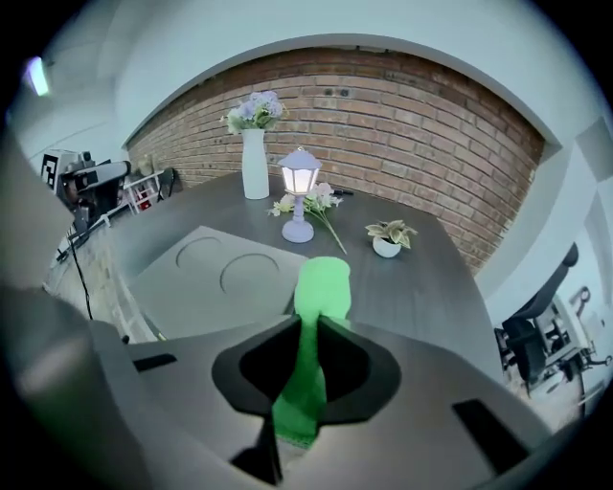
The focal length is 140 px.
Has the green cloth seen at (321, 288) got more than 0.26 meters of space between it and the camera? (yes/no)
No.

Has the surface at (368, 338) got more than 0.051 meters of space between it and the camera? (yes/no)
Yes.

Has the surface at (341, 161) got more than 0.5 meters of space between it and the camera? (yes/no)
Yes.

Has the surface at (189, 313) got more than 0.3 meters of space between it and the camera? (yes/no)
No.

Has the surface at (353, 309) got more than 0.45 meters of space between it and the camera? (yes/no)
No.

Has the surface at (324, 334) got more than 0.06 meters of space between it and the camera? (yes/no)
Yes.

